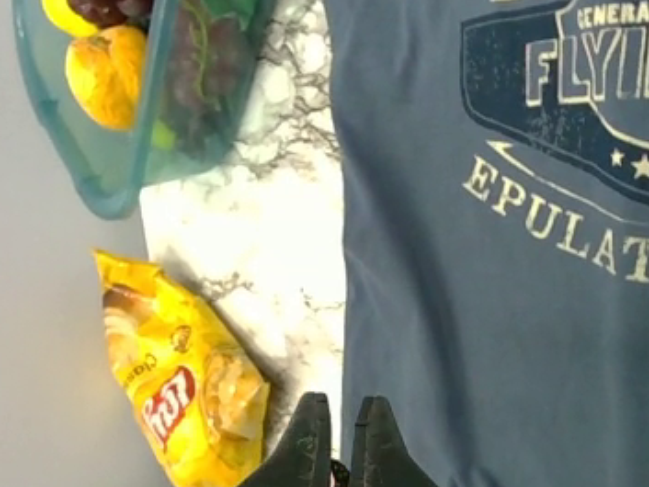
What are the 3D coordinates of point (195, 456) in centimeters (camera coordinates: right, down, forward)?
(-9.4, 15.6, 52.4)

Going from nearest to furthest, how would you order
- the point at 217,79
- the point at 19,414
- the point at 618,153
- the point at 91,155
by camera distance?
1. the point at 618,153
2. the point at 217,79
3. the point at 91,155
4. the point at 19,414

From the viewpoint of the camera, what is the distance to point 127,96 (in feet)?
1.51

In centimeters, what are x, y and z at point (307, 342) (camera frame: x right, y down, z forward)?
(-1.1, 6.6, 47.5)

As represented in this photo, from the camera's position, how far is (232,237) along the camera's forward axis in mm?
541

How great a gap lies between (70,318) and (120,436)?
120 millimetres

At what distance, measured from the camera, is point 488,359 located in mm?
341

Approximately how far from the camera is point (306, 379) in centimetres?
48.2

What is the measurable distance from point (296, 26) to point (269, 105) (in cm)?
5.6

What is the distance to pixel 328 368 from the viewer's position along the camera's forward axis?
1.510 ft

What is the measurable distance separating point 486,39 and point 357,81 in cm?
7.7

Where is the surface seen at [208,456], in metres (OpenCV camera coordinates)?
(-0.084, 0.155, 0.517)

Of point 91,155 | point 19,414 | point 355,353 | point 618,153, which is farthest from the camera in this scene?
point 19,414

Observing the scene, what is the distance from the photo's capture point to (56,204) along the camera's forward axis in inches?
26.29

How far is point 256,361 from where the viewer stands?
0.54 meters

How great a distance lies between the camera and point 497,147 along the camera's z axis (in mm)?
324

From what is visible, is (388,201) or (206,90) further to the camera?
(206,90)

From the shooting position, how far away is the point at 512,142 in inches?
12.50

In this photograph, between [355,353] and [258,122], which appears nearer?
[355,353]

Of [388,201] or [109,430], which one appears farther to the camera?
[109,430]

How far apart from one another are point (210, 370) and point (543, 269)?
287mm

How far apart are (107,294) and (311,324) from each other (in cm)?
23.1

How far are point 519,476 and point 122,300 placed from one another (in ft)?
1.28
